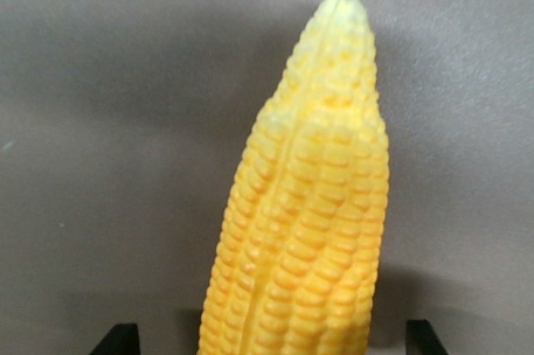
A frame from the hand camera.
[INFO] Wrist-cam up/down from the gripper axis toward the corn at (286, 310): up
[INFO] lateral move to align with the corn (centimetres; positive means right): 0.6
